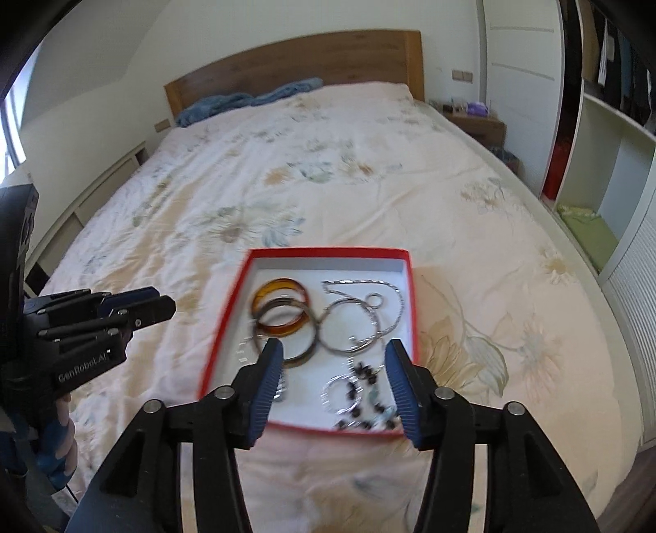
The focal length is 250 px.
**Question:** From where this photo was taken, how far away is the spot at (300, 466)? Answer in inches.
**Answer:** around 7 in

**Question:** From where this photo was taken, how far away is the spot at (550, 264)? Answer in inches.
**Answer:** around 10 in

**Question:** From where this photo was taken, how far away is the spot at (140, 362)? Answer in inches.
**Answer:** around 11 in

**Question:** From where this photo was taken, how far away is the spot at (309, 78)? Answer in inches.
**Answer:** around 50 in

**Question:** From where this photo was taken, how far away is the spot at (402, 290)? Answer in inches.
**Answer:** around 12 in

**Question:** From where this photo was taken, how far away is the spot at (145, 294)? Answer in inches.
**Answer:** around 6 in

